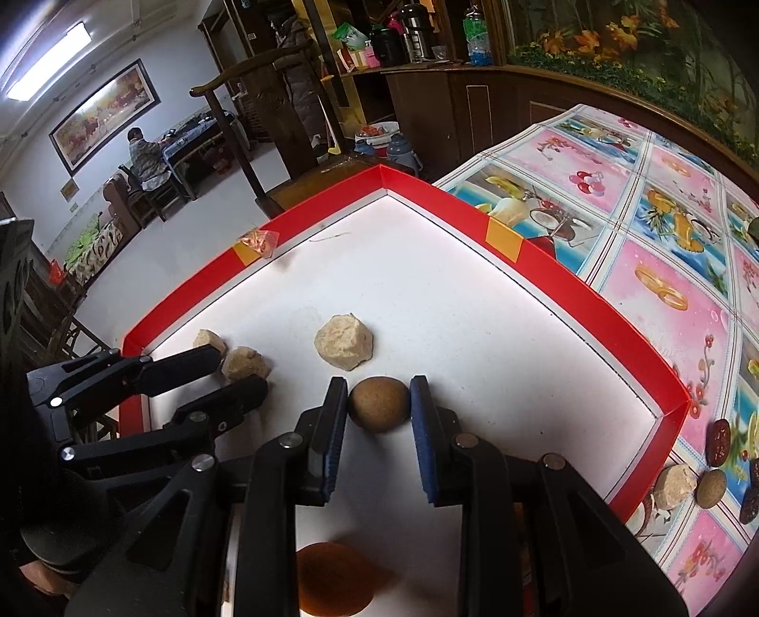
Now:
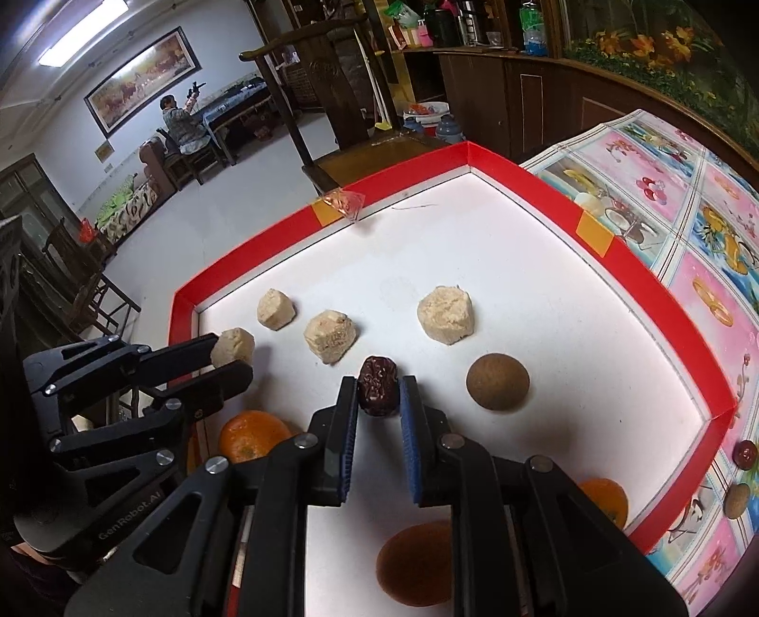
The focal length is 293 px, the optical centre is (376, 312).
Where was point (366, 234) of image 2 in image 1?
[283, 269]
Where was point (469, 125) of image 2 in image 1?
[419, 142]
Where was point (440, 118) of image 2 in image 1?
[391, 138]
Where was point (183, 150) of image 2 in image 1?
[145, 186]
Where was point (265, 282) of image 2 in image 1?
[200, 322]
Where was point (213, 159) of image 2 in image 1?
[175, 195]
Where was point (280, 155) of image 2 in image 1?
[240, 187]
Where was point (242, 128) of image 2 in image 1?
[201, 162]
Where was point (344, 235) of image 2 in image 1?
[264, 273]
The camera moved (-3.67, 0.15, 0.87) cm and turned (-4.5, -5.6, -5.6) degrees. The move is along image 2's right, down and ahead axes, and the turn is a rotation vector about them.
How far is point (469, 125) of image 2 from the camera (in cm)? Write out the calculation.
Same point in image 1: (419, 142)
Lens distortion: too large to triangulate
Depth by eye ≈ 129.1 cm
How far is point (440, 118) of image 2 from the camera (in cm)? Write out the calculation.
Same point in image 1: (391, 138)
Lens distortion: too large to triangulate
Depth by eye ≈ 132.5 cm
